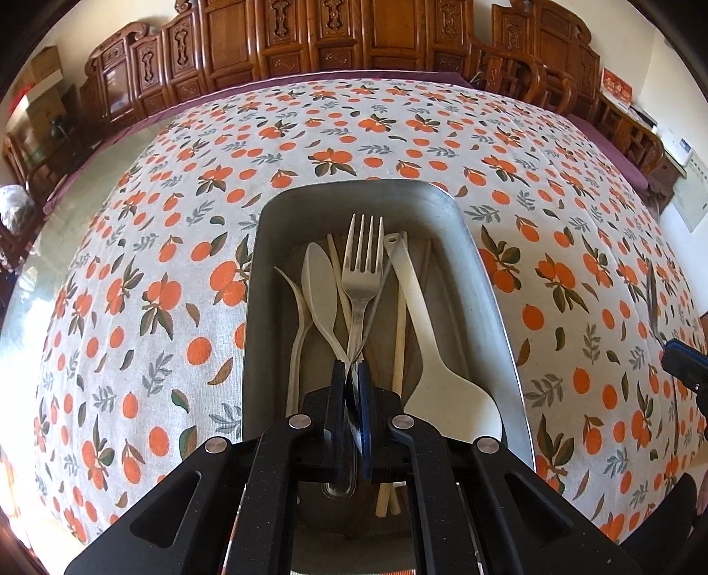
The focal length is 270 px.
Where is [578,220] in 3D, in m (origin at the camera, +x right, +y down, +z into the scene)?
(0.267, -0.096, 0.231)

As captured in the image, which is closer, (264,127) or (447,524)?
(447,524)

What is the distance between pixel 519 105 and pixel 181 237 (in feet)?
2.349

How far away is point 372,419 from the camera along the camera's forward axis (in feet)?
0.271

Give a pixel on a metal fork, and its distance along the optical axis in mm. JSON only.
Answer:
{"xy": [361, 282], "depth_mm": 178}

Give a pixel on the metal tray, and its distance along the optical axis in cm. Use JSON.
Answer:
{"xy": [472, 295], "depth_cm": 14.9}

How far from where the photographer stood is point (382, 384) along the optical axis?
0.156m

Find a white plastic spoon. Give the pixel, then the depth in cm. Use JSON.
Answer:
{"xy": [319, 283], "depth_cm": 16.8}

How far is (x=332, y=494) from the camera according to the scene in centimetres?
12.5

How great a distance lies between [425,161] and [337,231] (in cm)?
15.3

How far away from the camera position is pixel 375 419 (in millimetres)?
83

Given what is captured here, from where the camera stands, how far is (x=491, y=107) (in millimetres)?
386

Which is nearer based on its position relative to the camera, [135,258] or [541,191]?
[135,258]

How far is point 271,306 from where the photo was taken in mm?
159

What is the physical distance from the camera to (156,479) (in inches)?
4.77

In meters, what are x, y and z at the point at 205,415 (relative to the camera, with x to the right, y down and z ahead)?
(-0.096, 0.075, 0.147)

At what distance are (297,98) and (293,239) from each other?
1.252 ft

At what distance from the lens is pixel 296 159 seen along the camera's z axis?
0.899ft

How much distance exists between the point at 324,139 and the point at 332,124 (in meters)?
0.049

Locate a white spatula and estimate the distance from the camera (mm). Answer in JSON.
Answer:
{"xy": [435, 350], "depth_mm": 146}

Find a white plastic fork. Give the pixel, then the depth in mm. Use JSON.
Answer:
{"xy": [305, 312], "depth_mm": 164}

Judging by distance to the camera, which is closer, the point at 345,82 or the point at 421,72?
the point at 345,82
